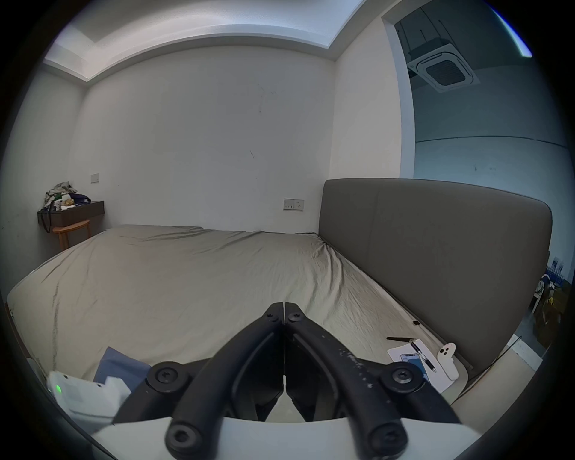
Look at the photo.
Which is closer to where the photo was taken from, point (292, 167) or point (168, 341)?

Point (168, 341) is nearer the lens.

Find the depth of point (300, 258).

3.2 ft from the camera.

Camera-to-point (308, 184) range?

It's about 4.7 ft away.

What is the depth value of point (329, 196)?

About 4.2 ft.

What's the camera depth reading for point (296, 187)?

Approximately 4.7 ft.

